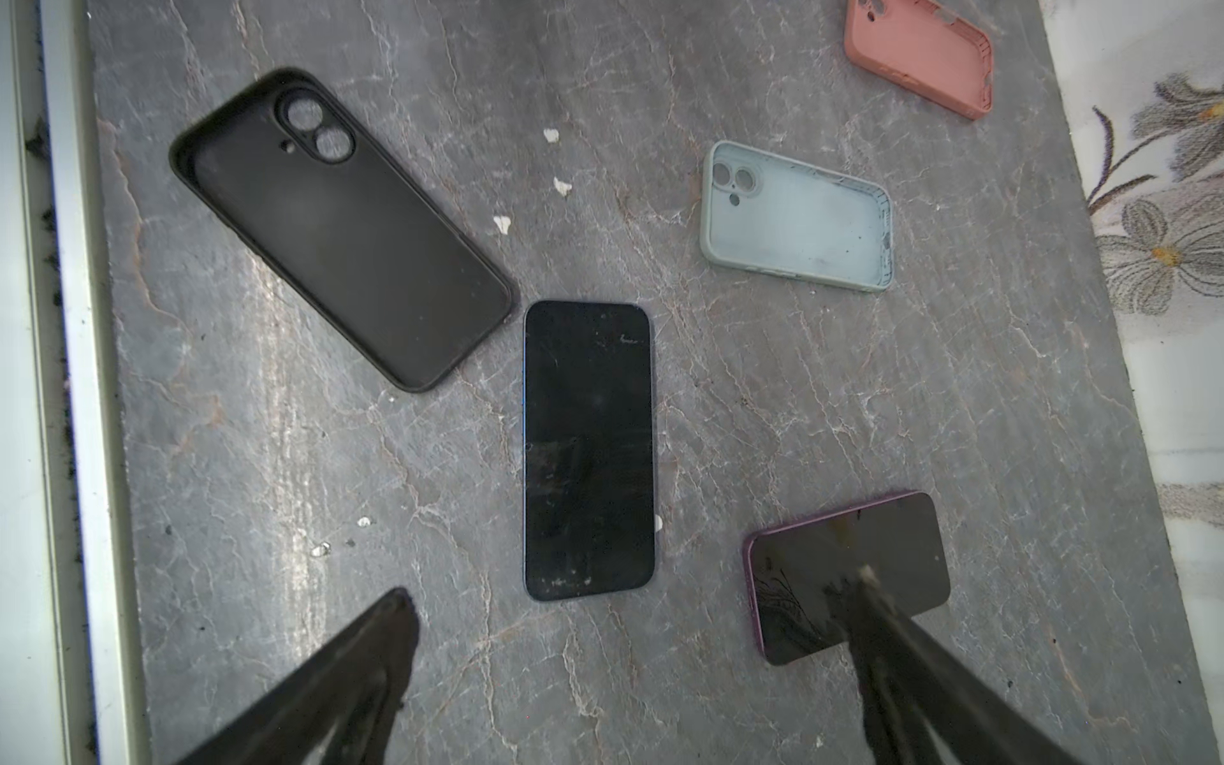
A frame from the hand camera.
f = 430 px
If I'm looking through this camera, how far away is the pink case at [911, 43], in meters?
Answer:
0.352 meters
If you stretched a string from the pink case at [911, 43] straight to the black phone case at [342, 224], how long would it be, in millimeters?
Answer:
436 millimeters
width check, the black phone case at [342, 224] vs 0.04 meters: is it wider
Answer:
yep
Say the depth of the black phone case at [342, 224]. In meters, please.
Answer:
0.215 meters
